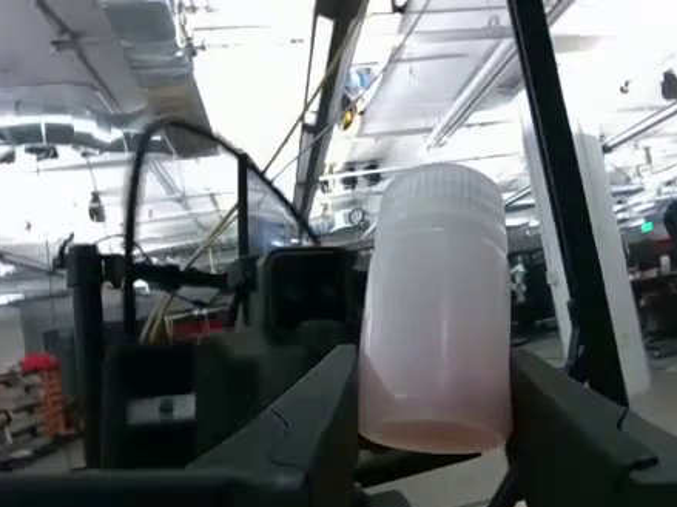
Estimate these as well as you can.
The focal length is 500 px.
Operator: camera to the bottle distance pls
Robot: 0.089 m.
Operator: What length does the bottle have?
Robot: 0.062 m.
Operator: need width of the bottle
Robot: 0.029 m.
